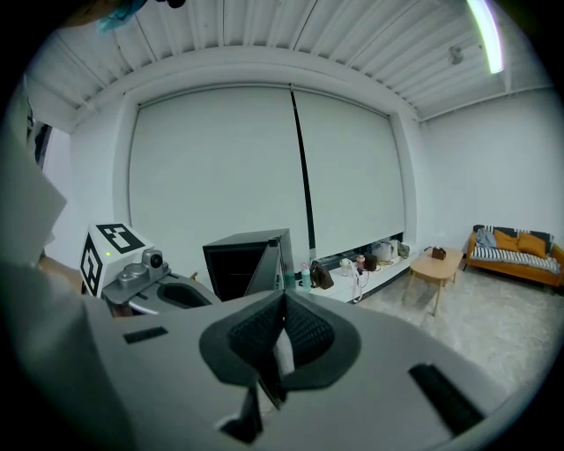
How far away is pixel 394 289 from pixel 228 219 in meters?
2.18

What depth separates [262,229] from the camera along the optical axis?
1.21m

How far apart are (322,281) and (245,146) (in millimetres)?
1475

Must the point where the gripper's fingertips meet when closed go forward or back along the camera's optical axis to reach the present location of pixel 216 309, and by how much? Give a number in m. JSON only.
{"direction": "back", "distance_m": 0.042}

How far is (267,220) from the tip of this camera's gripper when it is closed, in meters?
1.13

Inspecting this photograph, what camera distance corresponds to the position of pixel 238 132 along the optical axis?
106.7 centimetres

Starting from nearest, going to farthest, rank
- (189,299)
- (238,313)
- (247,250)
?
(238,313) → (189,299) → (247,250)

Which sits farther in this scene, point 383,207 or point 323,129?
point 383,207

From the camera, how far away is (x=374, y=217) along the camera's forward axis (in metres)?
1.57

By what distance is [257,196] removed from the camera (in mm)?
1176

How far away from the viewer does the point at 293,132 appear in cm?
121.0

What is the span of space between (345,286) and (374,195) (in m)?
1.23

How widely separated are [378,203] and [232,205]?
1.80 meters

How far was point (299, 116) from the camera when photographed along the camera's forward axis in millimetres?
1192

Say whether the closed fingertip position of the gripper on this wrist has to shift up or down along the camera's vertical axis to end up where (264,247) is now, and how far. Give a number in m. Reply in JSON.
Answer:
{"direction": "down", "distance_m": 0.038}

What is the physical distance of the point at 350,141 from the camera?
1387 mm

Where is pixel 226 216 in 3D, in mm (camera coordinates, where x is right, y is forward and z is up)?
(-519, 1111, 84)

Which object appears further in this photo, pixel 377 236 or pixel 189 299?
pixel 377 236

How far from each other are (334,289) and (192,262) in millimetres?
1387

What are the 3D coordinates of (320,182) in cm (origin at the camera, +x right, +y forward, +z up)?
(36.2, 131.0, 44.3)

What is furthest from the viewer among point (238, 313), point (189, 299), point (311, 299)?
point (189, 299)

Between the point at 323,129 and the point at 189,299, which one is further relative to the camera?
the point at 323,129

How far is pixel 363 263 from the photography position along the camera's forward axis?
4.550 feet

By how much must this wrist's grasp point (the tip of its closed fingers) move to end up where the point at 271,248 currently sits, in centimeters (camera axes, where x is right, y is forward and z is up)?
(-3.9, 34.8, -2.7)

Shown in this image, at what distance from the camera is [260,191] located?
3.869ft

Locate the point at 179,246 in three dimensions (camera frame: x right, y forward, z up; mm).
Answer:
(-948, 1003, -183)

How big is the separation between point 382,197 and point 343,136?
985 millimetres
